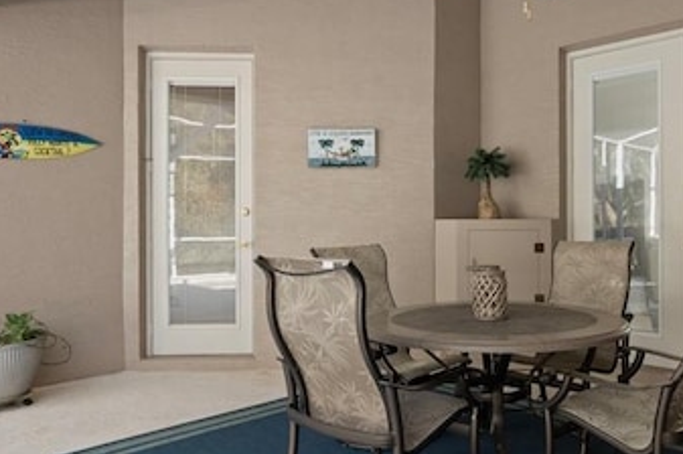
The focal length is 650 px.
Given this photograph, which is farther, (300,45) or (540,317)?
(300,45)

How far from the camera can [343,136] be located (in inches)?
200

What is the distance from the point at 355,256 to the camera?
3.76 metres

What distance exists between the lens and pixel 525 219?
4.72m

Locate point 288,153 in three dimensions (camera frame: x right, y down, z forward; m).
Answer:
(-0.37, -0.56, 5.16)

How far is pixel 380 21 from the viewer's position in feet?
16.6

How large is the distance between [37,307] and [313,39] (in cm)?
276

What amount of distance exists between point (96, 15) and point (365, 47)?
1969mm

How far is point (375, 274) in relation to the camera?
3779mm

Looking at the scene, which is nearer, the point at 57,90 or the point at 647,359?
the point at 647,359

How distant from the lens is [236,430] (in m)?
3.69

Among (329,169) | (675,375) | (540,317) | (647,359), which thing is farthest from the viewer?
(329,169)

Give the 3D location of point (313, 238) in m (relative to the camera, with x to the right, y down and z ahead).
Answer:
(-0.19, 0.09, 5.11)

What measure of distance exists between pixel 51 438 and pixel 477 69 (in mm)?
3848

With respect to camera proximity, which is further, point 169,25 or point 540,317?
point 169,25

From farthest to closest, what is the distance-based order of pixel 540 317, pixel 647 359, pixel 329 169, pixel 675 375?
pixel 329 169 → pixel 647 359 → pixel 540 317 → pixel 675 375

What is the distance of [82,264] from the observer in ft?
17.0

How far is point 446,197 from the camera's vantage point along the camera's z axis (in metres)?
5.03

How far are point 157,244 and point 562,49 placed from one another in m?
3.46

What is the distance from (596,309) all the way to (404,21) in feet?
9.54

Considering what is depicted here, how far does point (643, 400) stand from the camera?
229cm

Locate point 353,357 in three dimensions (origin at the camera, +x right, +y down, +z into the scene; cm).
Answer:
(5, 43, 217)

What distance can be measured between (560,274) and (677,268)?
113cm
